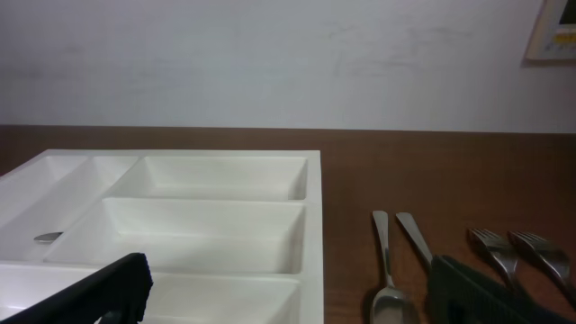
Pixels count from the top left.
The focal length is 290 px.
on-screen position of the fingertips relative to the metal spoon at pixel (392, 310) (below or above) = above
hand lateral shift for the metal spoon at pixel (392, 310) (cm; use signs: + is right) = +10
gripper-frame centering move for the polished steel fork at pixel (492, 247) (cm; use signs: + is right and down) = [+22, +14]
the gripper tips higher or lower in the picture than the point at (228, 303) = higher
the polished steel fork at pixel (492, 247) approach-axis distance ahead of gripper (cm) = 17
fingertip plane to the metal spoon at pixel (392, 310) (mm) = 109
